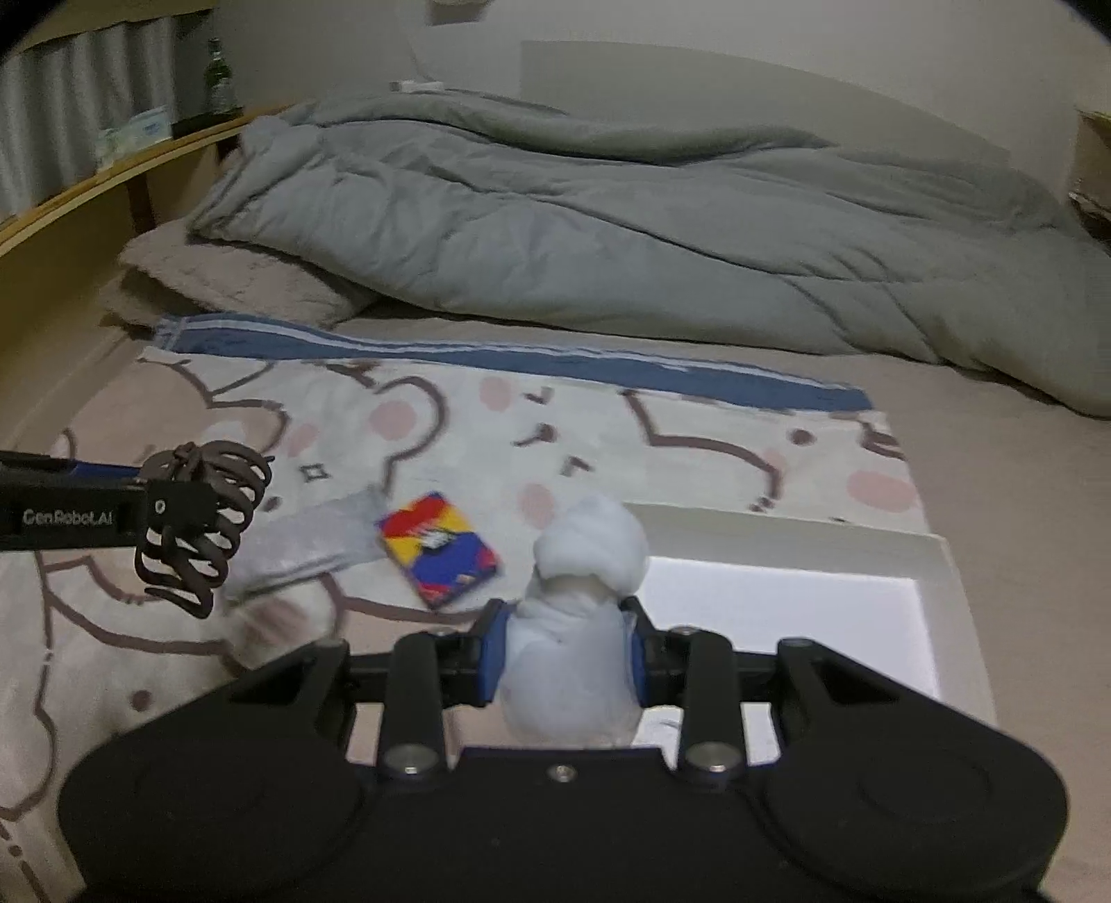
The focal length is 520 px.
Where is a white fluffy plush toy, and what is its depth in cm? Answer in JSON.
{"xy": [580, 605], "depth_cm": 12.3}
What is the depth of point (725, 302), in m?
0.606
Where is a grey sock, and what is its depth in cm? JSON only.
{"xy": [569, 666], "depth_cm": 11.5}
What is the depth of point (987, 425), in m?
0.521
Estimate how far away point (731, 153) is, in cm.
78.7
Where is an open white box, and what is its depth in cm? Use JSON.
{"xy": [945, 577], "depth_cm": 30.2}
